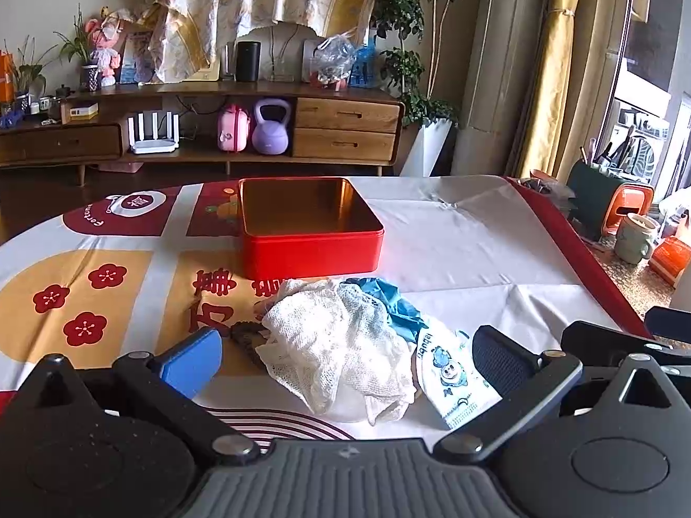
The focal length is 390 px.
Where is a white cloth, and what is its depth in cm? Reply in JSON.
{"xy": [335, 351], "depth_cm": 29.0}
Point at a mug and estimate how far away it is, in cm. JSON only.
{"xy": [637, 231], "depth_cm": 61.1}
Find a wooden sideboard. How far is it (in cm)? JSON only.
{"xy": [352, 125], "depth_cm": 177.4}
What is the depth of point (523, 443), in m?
0.06
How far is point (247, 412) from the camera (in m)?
0.30
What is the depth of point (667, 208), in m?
2.07
